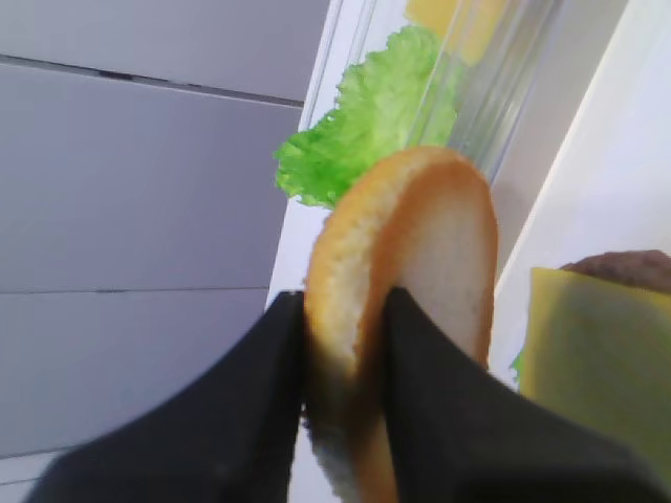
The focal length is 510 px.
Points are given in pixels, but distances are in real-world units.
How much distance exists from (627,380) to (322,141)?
0.23 m

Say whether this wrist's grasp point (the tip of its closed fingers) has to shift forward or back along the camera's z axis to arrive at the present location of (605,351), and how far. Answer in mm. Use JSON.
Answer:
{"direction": "forward", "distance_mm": 54}

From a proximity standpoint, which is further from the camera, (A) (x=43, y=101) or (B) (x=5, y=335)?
(B) (x=5, y=335)

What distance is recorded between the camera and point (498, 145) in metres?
0.26

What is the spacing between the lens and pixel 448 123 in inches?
10.27

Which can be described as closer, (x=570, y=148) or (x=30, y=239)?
(x=570, y=148)

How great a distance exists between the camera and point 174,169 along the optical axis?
0.85 m

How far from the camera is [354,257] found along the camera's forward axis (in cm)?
10.5

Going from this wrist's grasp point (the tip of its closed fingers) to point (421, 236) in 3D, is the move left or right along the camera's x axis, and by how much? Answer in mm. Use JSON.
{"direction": "right", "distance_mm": 20}

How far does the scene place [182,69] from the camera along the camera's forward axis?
0.77 meters

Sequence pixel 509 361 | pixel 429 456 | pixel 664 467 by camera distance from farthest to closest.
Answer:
pixel 509 361 > pixel 664 467 > pixel 429 456

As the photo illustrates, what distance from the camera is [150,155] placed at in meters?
0.82

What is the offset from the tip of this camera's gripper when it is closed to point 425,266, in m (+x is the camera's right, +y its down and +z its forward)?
(0.021, -0.018, 0.007)

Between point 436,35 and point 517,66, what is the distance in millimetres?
64

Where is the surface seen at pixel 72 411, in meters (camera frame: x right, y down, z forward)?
(-0.540, 0.376, 1.061)

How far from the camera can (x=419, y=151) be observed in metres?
0.13

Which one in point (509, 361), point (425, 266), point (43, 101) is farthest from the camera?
point (43, 101)

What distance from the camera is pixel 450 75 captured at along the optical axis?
23.6 cm

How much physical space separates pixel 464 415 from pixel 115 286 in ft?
3.17

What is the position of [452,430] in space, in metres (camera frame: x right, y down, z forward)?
(0.014, 0.024, 0.062)

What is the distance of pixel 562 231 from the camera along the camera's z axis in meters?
0.25

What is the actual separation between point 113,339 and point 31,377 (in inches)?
6.52

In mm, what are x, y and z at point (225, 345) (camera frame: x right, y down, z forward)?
(-236, 252, 1101)

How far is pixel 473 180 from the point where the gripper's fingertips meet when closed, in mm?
59

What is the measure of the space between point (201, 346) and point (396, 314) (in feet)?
3.43

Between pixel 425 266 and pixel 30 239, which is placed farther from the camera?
pixel 30 239

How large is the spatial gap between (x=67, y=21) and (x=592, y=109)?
689mm
